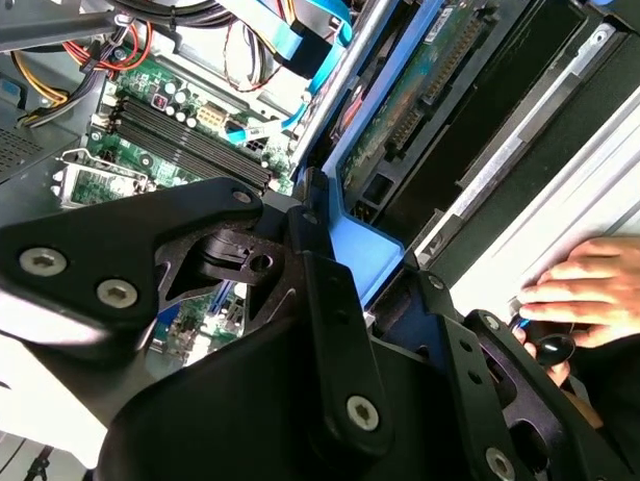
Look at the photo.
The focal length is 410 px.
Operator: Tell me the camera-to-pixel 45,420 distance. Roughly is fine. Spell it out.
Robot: Sixty-six millimetres.
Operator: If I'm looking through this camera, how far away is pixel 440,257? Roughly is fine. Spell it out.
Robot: Two hundred eight millimetres.
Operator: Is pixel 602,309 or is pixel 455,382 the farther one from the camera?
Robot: Pixel 602,309.
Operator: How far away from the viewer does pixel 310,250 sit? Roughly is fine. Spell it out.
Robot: One hundred three millimetres.
